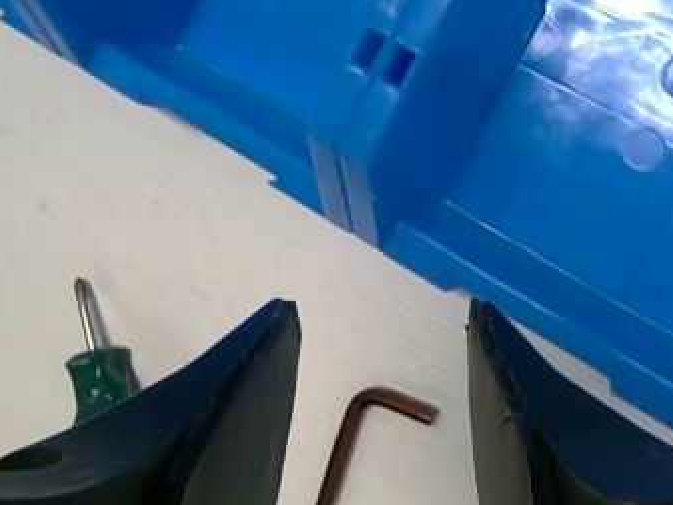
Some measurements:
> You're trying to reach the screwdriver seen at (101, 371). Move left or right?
The answer is left.
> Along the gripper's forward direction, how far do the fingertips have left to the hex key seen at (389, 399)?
The hex key seen at (389, 399) is 84 mm ahead.
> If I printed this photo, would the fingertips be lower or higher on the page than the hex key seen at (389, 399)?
The fingertips are higher in the photo.
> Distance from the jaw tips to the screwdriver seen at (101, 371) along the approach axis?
Roughly 106 mm ahead of the tips.
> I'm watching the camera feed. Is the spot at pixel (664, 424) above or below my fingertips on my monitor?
The spot at pixel (664, 424) appears below the fingertips in the picture.
